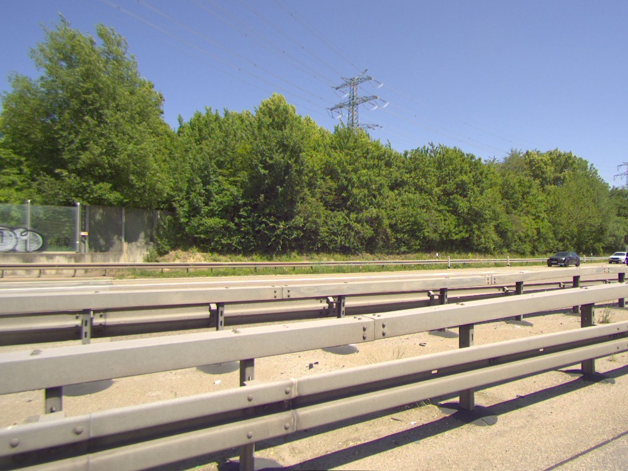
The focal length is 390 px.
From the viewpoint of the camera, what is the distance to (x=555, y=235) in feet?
186

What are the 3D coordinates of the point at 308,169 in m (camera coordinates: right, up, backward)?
(-0.42, 5.27, -32.20)

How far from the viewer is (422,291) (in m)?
6.58

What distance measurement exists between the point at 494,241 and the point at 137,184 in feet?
128

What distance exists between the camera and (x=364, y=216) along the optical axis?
109ft

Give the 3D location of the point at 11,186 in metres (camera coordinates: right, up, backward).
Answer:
(-16.33, 2.56, -21.99)

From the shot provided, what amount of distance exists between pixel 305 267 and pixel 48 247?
45.2ft

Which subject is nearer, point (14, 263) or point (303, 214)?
point (14, 263)

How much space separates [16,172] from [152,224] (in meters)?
7.28

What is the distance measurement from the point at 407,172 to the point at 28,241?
1362 inches

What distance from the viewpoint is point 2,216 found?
21.2 metres

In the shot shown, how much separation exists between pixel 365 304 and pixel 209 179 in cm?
2337

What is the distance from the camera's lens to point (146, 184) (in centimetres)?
2429

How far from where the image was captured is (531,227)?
5046 cm

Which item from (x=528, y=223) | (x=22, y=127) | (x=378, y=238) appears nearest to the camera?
(x=22, y=127)

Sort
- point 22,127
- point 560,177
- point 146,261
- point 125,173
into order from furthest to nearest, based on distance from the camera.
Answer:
1. point 560,177
2. point 22,127
3. point 125,173
4. point 146,261

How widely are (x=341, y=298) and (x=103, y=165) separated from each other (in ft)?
68.8

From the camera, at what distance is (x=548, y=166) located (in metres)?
66.5

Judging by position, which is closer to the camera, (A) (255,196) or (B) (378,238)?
(A) (255,196)

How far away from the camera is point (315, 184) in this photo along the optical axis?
3204 cm

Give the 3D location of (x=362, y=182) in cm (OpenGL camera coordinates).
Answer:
(429, 444, -3354)

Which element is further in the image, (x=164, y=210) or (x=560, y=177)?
(x=560, y=177)

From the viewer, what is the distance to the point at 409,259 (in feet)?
99.2
